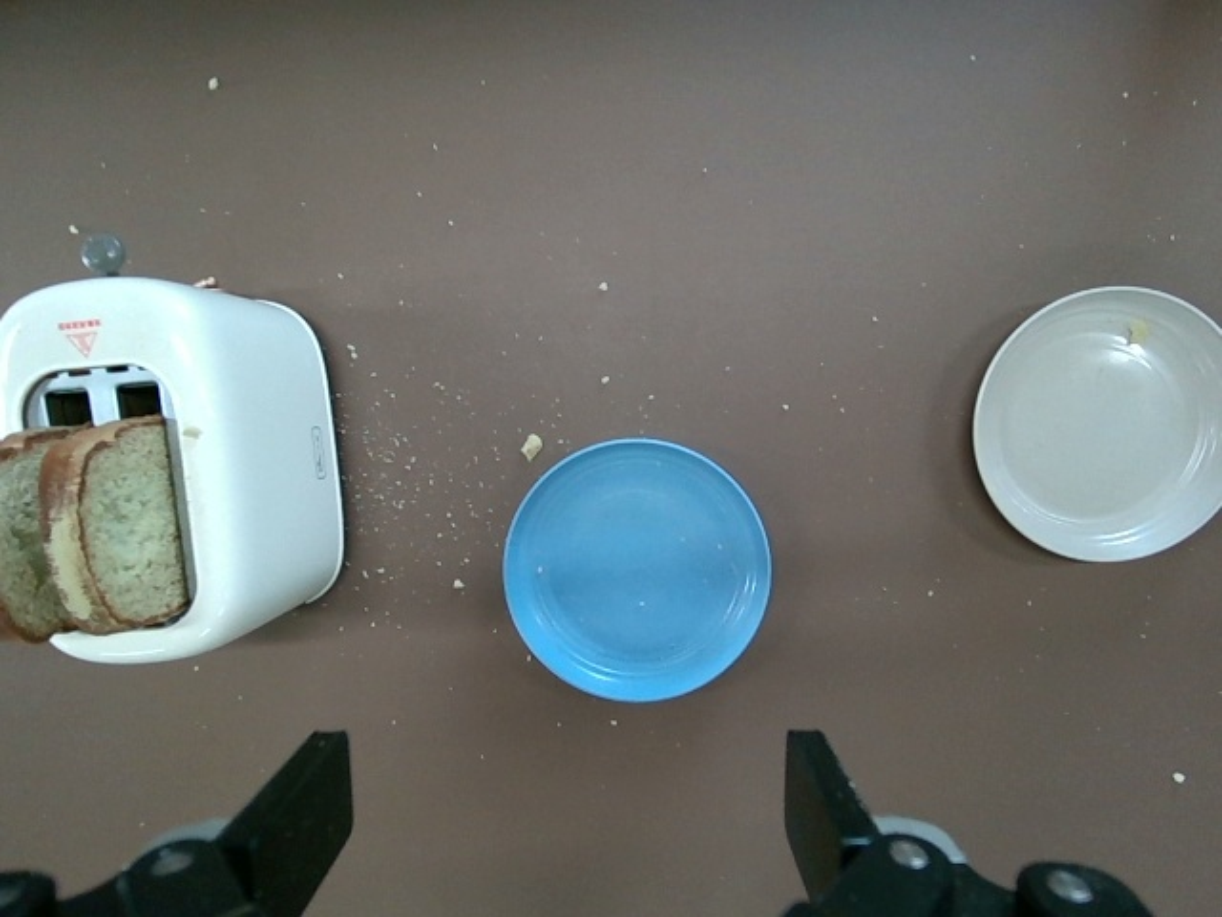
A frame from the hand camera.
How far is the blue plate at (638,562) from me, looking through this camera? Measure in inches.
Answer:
22
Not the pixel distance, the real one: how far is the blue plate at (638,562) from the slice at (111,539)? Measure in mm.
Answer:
335
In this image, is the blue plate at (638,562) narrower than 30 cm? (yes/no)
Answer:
Yes
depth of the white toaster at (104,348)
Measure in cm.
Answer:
41
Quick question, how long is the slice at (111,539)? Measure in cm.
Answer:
11
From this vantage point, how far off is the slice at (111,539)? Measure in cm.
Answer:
37
